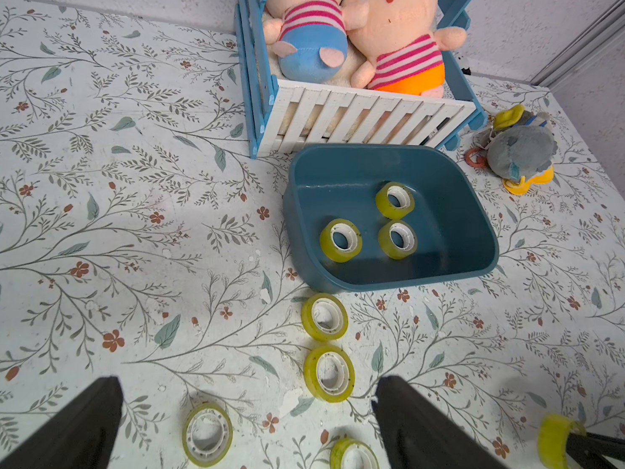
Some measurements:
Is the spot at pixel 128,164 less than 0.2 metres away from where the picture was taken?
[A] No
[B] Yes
A
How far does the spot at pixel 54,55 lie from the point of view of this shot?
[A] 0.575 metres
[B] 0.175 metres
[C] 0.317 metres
C
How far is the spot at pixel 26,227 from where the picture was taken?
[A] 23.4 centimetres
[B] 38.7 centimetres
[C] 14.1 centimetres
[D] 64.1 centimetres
A
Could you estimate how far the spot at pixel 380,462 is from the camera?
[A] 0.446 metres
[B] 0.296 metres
B
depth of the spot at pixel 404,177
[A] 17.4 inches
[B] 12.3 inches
A
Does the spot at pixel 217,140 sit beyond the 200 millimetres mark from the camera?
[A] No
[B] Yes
B
